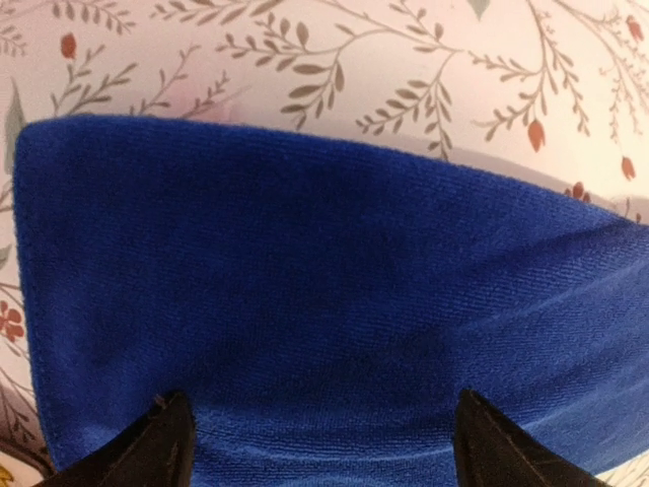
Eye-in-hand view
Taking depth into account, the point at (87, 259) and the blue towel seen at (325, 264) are 6.7 cm apart.
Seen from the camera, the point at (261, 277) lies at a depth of 8.8 cm.
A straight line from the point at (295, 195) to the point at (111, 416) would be 9.3 cm long.
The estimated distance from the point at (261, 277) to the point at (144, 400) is 5.5 cm.
